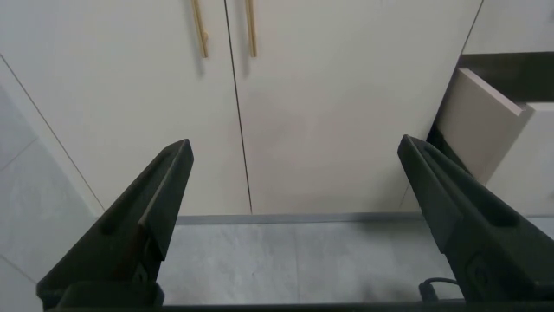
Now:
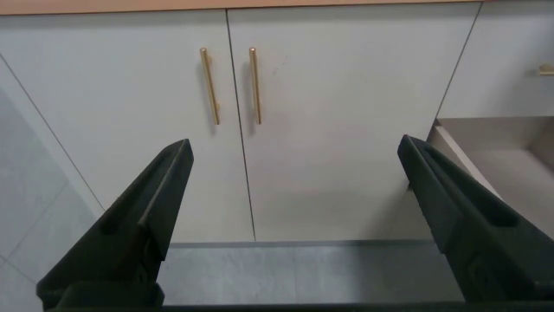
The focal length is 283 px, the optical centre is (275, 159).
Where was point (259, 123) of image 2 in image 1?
[254, 57]
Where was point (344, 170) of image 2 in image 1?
[350, 123]
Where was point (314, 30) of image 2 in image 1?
out of view
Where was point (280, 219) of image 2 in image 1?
[278, 186]
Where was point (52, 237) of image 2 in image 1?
[17, 197]
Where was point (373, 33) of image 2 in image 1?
out of view
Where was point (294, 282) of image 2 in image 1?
[295, 260]
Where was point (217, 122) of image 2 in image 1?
[205, 55]
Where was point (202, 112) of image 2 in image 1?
[188, 45]
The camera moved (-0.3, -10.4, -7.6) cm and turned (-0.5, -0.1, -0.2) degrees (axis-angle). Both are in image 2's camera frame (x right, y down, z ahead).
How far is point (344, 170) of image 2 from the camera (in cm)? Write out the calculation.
In image 1: (350, 123)
Lens distortion: small
Corrected for the turn = (350, 123) rotated by (0.5, 0.1, 0.2) degrees = (351, 121)
Disparity in y = 121 - 170 = -49 px
Pixels from centre = 121 - 159 = -38 px
Depth = (focal length · move down - pixels from centre · move ahead) / disparity = (283 · (-10.4) - (-38) · (-7.6)) / (-49) = (-2943.2 - 288.8) / (-49) = -3232 / (-49) = 66.0 cm
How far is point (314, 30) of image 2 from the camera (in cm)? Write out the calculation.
In image 1: out of view, so can't triangulate
Estimated depth ≈ 45.2 cm
